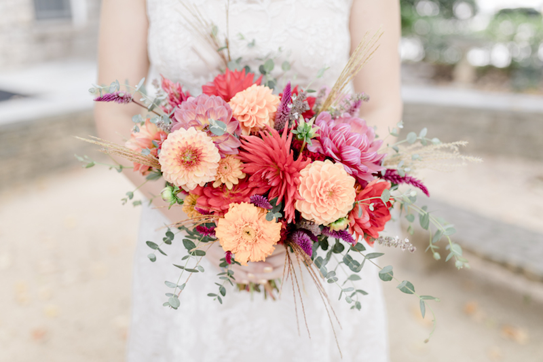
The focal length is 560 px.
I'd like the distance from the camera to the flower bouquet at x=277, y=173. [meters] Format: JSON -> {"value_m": 0.682}
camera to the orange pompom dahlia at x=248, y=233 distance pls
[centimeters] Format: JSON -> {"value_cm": 68.2}
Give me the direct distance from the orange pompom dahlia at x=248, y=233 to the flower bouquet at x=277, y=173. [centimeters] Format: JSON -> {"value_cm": 8.1}
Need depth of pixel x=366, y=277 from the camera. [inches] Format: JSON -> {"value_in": 39.5}
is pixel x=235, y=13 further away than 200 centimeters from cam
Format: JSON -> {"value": false}
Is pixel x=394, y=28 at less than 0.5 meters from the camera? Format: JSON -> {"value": false}
